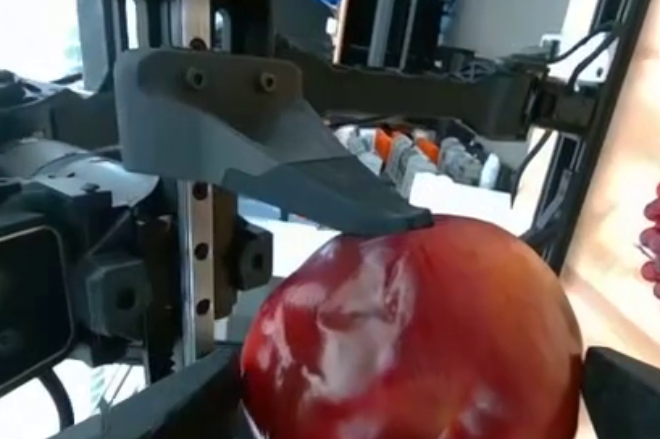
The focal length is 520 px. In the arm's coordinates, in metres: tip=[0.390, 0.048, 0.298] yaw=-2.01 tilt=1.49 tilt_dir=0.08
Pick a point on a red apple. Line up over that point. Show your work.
Red apple: pixel (413, 342)
Spot straight below the gripper: (410, 367)
Error right in the image ≈ 0.020 m
Error up in the image ≈ -0.006 m (as if seen from straight overhead; perspective puts the point's pixel above the landing spot)
Image right, in the arm's axes = (cos(yaw), sin(yaw)) = (cos(-2.01), sin(-2.01)) = (-0.425, -0.905)
Image up, in the arm's axes = (-sin(yaw), cos(yaw)) = (0.905, -0.425)
Move = error right * image right + error up * image up = 0.020 * (-0.425, -0.905) + (-0.006) * (0.905, -0.425) = (-0.014, -0.016) m
Target = tip + move = (0.390, 0.048) + (-0.014, -0.016) = (0.376, 0.032) m
Length of the move = sqrt((-0.014)^2 + (-0.016)^2) = 0.021 m
Already lined up (within 0.02 m)? 0.021 >= 0.02, so no
